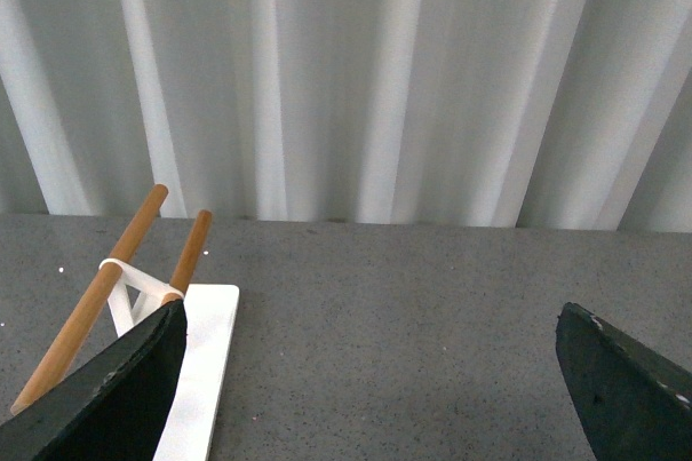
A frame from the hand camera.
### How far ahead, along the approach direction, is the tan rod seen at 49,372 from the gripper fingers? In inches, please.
About 3.9 inches.

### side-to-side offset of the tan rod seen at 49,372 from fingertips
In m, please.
Left: 0.162 meters.

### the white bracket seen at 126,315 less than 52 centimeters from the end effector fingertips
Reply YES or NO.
YES.

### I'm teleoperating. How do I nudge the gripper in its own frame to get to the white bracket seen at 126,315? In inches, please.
Left: 6.6 inches, down: 6.9 inches and forward: 7.9 inches.

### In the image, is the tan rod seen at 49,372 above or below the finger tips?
Below.

